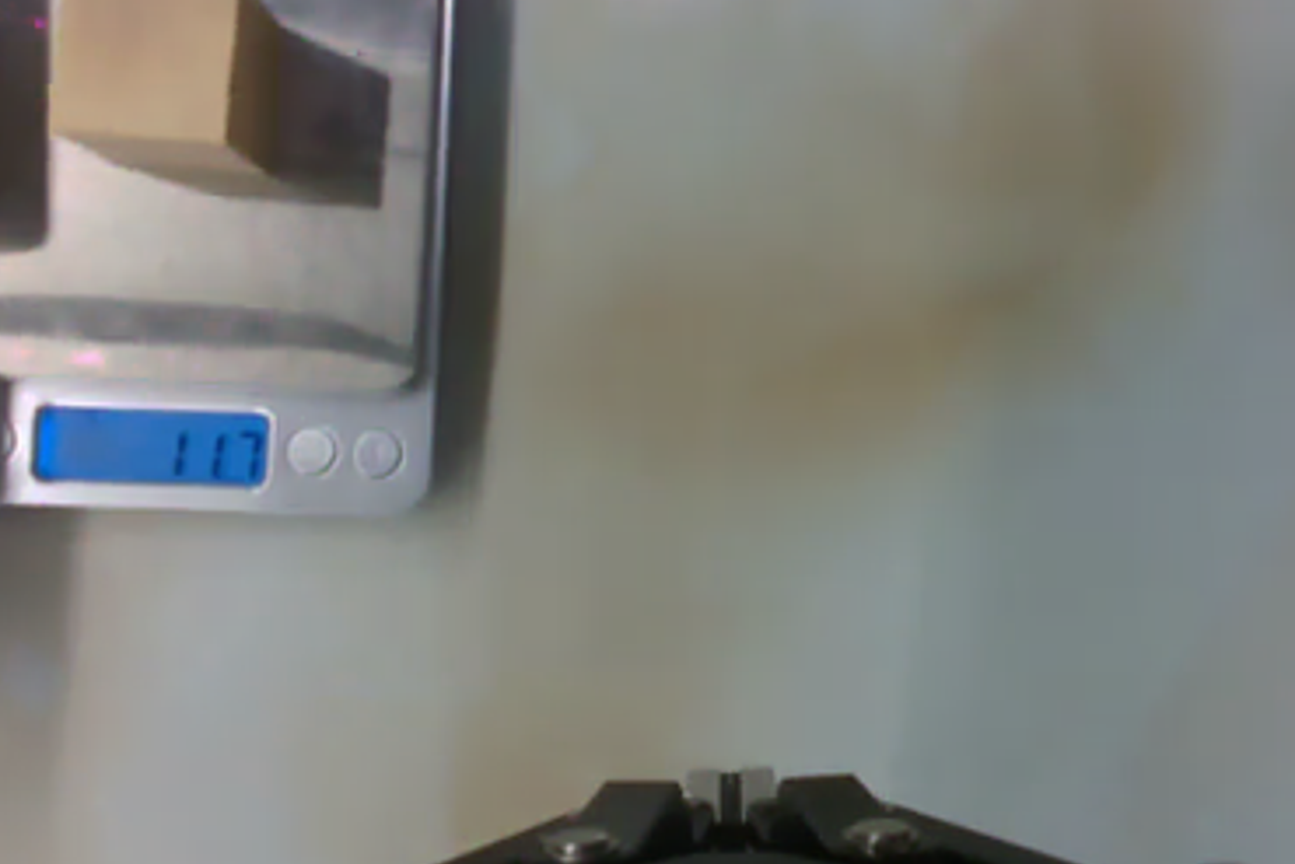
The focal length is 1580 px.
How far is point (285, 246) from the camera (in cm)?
30.7
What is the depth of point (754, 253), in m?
0.326
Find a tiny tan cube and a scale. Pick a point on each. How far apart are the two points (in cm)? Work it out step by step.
Tiny tan cube: at (169, 40), depth ≈ 27.2 cm
Scale: at (162, 341), depth ≈ 30.4 cm
Gap in the image plane ≈ 5.3 cm
Depth gap = 30.4 − 27.2 = 3.2 cm
Distance = √(gap in the image plane² + depth gap²) = √(5.3² + 3.2²) = 6.2 cm
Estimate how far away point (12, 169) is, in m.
0.303
